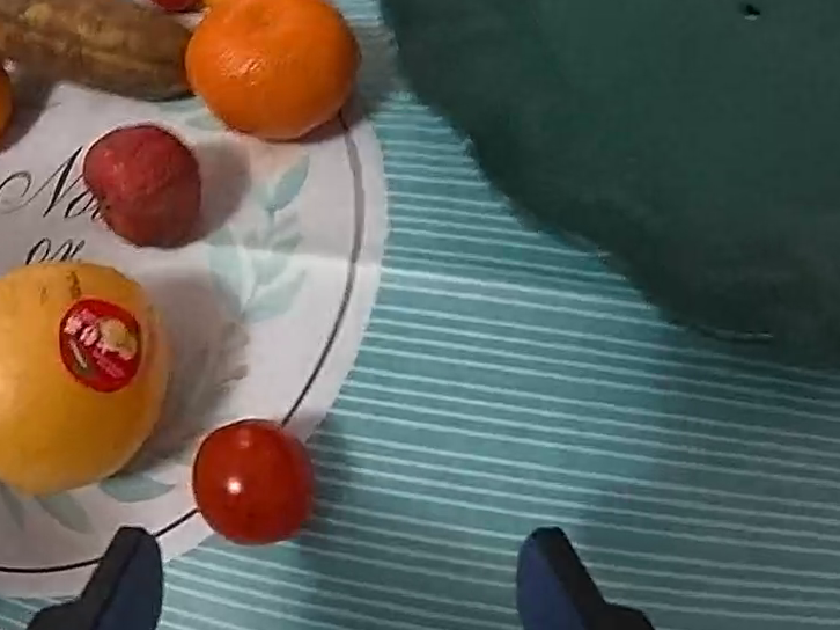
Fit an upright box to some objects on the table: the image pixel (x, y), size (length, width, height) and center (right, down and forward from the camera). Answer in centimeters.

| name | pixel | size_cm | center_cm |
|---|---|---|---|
| red cherry tomato | [252, 480] | [2.5, 2.4, 2.3] | [-3.5, 3.8, 15.0] |

